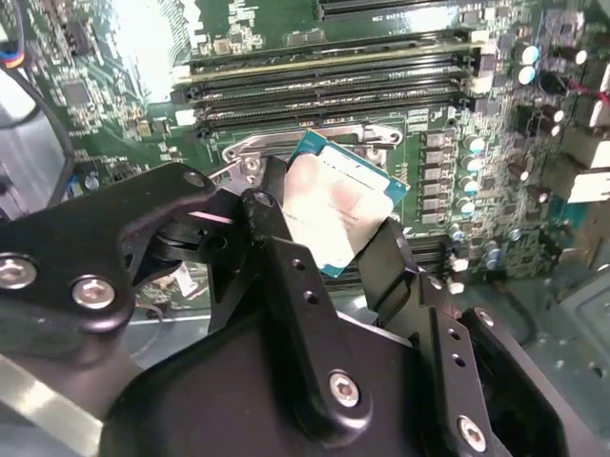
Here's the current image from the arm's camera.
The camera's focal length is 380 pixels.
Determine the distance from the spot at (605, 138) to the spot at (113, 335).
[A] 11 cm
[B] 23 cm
[B]

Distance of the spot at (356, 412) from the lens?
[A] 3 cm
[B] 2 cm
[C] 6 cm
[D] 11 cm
[C]

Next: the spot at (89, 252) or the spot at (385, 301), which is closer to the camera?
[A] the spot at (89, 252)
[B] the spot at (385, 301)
[A]

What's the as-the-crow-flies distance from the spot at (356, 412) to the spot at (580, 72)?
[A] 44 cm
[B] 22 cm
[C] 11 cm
[B]

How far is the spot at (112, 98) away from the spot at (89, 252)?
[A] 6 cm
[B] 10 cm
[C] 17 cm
[C]

